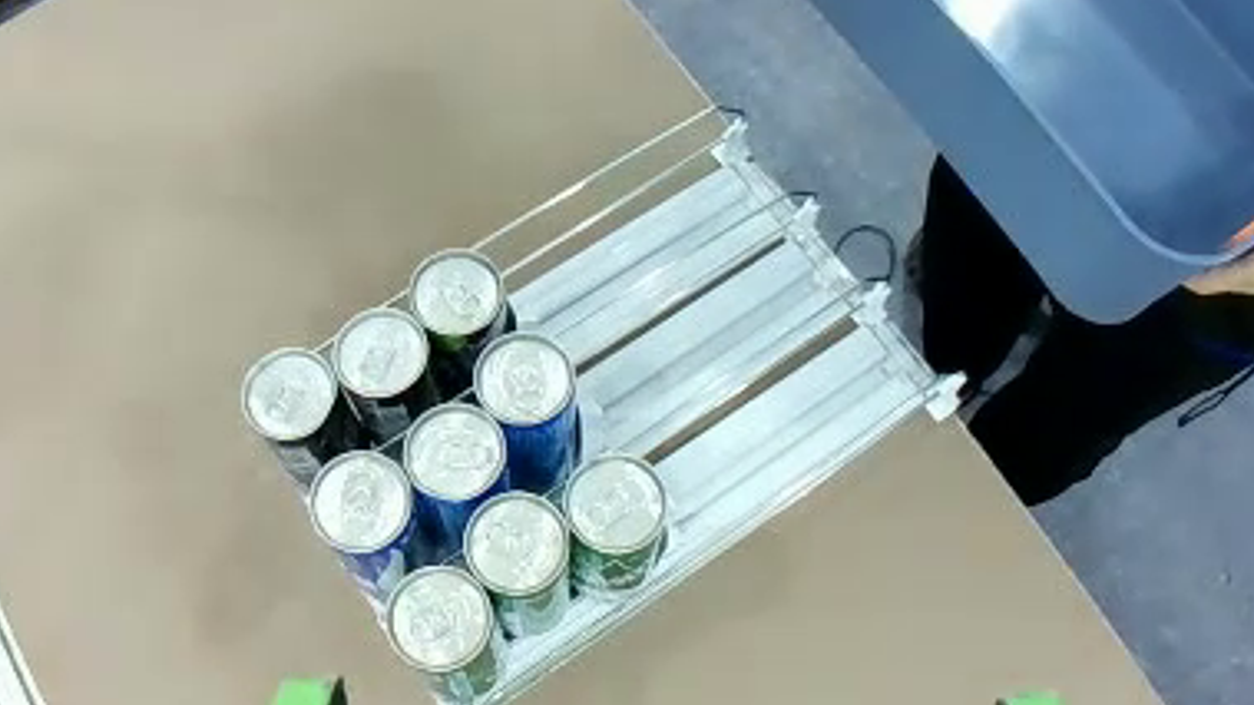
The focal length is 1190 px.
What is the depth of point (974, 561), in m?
0.72
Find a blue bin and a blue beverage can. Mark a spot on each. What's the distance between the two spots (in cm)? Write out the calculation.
Blue bin: at (1093, 21), depth ≈ 58.5 cm
Blue beverage can: at (358, 494), depth ≈ 57.6 cm
Difference across the image ≈ 45.5 cm
Depth difference = 58.5 - 57.6 = 0.9 cm
Straight-line distance = √(difference across the image² + depth difference²) = √(45.5² + 0.9²) = 45.5 cm
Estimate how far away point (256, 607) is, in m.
0.69
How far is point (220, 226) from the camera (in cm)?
78.5
